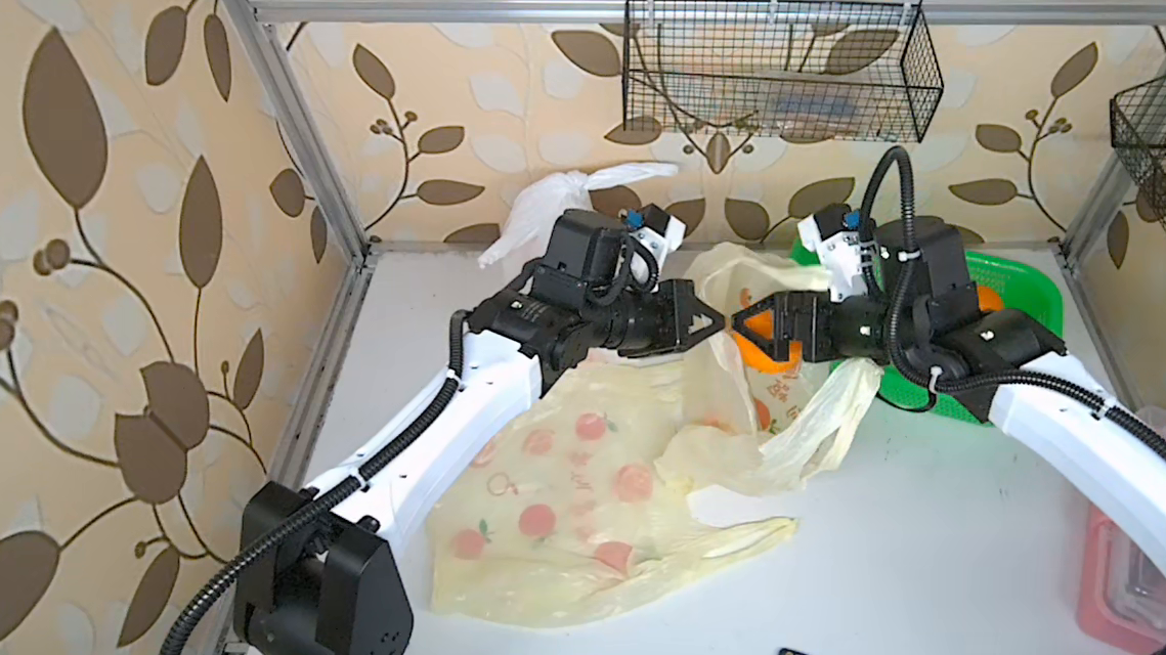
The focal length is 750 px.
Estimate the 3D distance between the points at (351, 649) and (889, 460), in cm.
72.3
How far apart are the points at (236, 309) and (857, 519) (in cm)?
82.1
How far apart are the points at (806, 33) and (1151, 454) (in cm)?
66.5
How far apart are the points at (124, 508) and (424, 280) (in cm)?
54.8
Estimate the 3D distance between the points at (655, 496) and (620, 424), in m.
0.112
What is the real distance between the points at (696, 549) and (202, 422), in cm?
60.5
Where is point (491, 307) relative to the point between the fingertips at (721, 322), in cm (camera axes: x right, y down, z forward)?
-19.6, -1.2, -19.1
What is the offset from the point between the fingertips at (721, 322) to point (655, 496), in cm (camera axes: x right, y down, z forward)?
-7.2, 22.1, 16.5
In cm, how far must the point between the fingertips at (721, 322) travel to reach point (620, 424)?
28.6
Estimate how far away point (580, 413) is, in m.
1.023
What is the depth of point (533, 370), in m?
0.574
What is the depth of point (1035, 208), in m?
1.207
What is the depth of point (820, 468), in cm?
72.3
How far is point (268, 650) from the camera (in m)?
0.468
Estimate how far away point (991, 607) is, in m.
0.868
